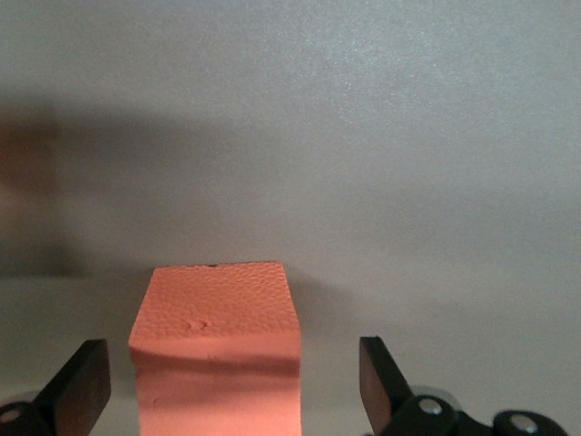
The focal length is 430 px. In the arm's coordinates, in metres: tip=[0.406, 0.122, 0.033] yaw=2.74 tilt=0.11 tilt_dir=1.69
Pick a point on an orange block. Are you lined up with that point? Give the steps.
Orange block: at (215, 339)
Where the gripper would land: (235, 345)
Error right in the picture ≈ -0.006 m
Error up in the picture ≈ 0.012 m
Picture right, in the arm's axes = (cos(yaw), sin(yaw)) = (cos(2.74), sin(2.74)) = (-0.920, 0.391)
Picture up, in the arm's axes = (-sin(yaw), cos(yaw)) = (-0.391, -0.920)
Move = error right × picture right + error up × picture up = -0.006 × (-0.920, 0.391) + 0.012 × (-0.391, -0.920) = (0.001, -0.013) m
Target = tip + move = (0.406, 0.122) + (0.001, -0.013) = (0.407, 0.109) m
Length of the move = √(0.001² + (-0.013)²) = 0.013 m
Lined up (within 0.02 m)? 0.013 < 0.02, so yes
